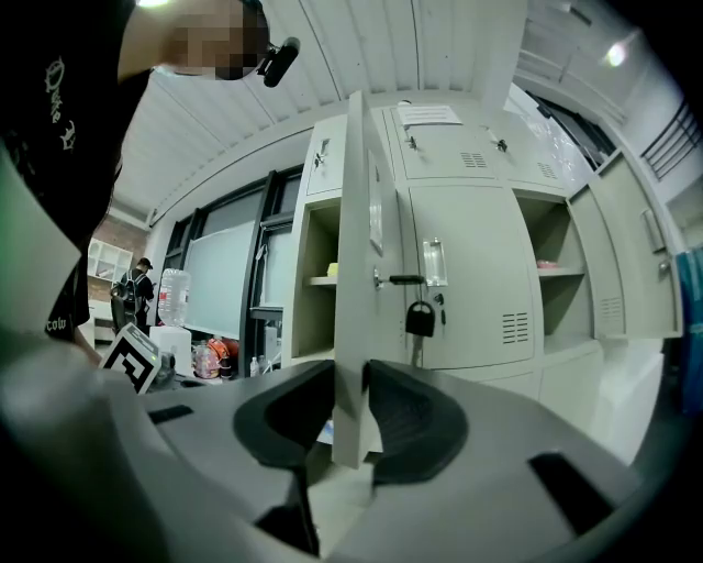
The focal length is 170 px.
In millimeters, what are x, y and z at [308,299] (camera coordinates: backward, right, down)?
(-452, -120, 60)

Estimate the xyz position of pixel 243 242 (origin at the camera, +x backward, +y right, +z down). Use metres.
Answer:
(-1.550, -1.139, -0.379)

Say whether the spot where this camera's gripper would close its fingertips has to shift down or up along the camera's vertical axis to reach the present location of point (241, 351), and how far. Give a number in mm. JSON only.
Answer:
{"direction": "down", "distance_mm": 563}

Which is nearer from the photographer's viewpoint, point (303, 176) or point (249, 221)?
point (303, 176)

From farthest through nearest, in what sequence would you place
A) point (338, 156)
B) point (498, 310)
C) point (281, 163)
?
1. point (281, 163)
2. point (338, 156)
3. point (498, 310)

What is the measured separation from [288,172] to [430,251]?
6.264 ft

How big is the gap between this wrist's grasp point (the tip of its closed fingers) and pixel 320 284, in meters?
0.346

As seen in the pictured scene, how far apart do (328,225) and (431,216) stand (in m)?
0.344

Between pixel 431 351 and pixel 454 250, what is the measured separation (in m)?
0.215

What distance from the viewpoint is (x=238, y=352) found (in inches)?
46.55

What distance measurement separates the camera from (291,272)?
1.345ft

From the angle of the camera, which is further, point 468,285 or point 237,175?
point 237,175

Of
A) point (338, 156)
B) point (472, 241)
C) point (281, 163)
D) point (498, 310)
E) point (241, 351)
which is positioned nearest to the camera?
point (498, 310)

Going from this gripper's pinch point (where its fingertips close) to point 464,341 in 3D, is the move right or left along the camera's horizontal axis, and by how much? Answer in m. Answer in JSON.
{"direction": "right", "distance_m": 0.229}

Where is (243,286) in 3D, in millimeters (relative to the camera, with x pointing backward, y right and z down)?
(-1300, -944, 71)

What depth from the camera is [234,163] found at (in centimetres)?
146.4

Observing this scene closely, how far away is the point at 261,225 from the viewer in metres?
1.428

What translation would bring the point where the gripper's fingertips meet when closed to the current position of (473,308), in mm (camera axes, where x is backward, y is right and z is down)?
(-178, 254, 7)

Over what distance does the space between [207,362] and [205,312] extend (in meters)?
0.692

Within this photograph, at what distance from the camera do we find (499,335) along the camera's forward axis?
258 mm

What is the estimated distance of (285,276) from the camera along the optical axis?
52.69 inches

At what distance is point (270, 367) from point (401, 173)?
1.030 metres

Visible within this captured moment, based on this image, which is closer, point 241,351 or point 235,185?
point 241,351

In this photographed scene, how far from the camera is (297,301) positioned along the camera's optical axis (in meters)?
0.400

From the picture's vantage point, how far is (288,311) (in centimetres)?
38.8

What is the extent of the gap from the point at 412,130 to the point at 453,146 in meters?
0.149

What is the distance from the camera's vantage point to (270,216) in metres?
1.447
